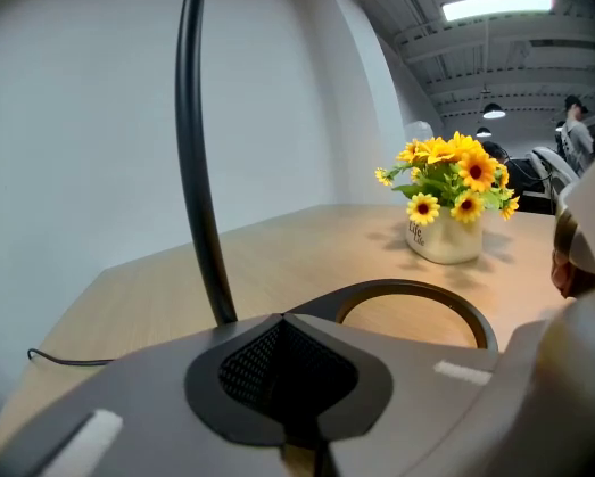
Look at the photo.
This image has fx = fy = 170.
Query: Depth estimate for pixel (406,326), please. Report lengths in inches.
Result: I'd say 4.9 inches.
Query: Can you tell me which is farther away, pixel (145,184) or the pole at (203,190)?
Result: Pixel (145,184) is further away.
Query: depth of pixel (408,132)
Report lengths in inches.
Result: 58.5 inches from the camera.
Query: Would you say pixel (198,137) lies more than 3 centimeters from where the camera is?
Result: Yep
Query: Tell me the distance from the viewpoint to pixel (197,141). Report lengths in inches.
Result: Depth: 2.4 inches.
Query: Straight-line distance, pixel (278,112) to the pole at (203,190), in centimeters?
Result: Straight line: 93.5 centimeters.
